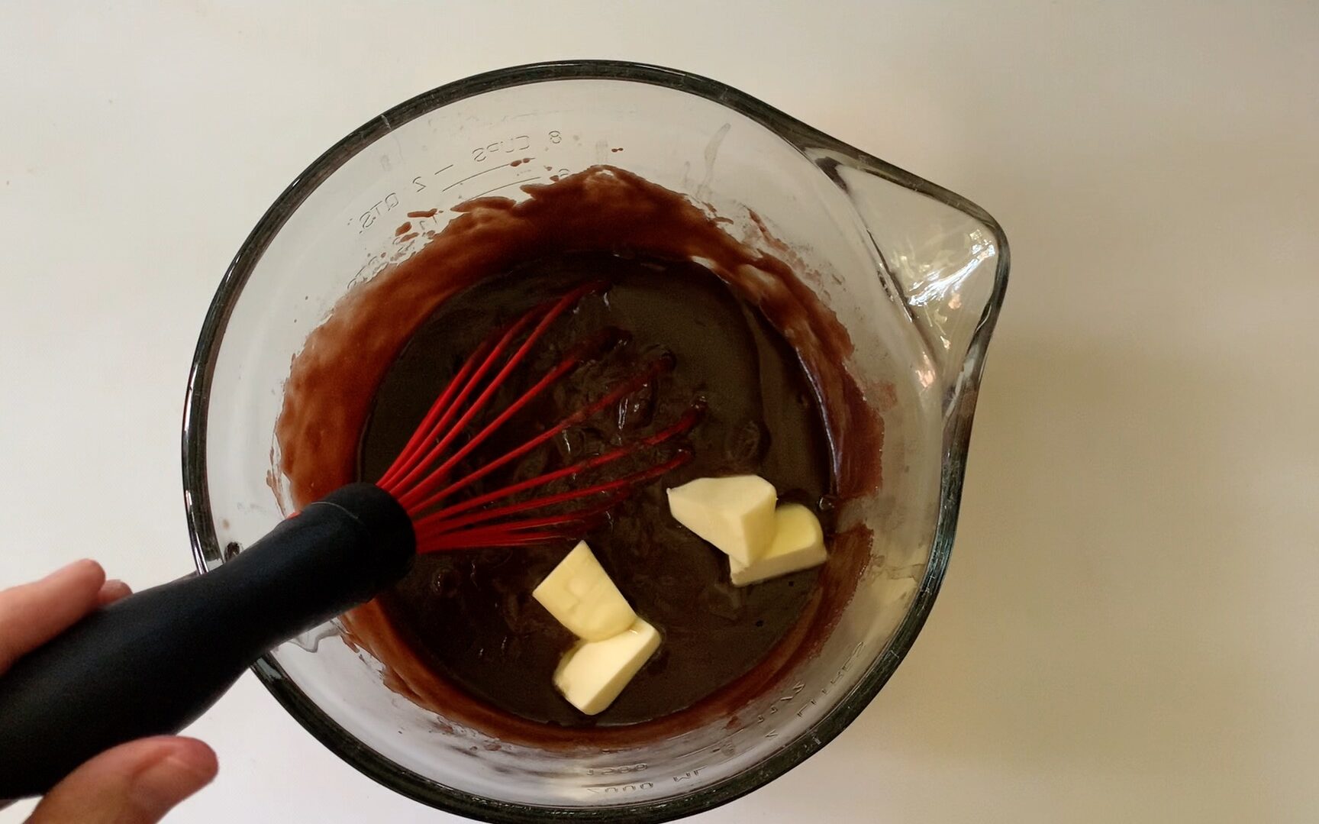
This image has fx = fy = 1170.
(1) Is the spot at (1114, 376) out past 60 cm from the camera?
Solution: nope
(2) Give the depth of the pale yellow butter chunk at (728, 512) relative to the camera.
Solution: roughly 29.4 cm
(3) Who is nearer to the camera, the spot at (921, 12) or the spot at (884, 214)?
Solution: the spot at (884, 214)
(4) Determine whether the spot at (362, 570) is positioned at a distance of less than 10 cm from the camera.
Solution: nope
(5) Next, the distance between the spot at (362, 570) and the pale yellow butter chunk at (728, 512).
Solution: roughly 9.4 cm
